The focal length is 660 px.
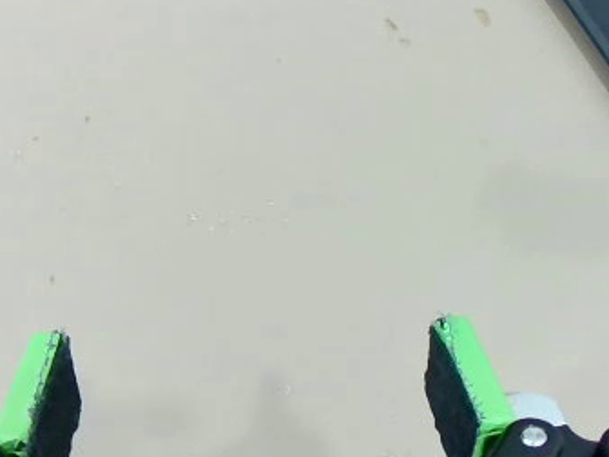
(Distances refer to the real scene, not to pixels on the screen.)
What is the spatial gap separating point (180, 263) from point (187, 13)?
0.158 metres

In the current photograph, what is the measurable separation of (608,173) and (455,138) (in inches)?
3.85

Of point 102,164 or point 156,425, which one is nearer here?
point 156,425

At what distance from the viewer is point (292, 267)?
36.0 centimetres

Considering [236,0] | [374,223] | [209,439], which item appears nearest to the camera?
[209,439]

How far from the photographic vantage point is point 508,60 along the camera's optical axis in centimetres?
38.4

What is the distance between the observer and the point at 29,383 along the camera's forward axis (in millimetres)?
111

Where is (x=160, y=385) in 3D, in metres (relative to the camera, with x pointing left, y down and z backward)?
(0.078, 0.087, -0.348)

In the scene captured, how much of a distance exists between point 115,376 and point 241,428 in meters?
0.076

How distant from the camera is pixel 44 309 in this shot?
0.356 metres

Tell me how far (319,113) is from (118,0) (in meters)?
0.153

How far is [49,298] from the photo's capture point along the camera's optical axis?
357mm

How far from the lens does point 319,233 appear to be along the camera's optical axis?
1.194 ft

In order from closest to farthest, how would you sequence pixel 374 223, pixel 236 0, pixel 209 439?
pixel 209 439, pixel 374 223, pixel 236 0

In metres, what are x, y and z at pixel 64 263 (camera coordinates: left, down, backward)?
(0.138, 0.022, -0.362)

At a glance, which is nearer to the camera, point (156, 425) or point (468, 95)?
point (156, 425)

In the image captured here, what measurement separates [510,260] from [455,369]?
0.254 meters

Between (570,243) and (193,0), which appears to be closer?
(570,243)

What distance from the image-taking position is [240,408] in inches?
13.57

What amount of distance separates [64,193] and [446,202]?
22.2 centimetres

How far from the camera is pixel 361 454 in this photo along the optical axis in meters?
0.339

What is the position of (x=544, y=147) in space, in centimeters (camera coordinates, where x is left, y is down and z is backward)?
(-14.3, -4.6, -37.2)

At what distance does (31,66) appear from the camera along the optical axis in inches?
15.26
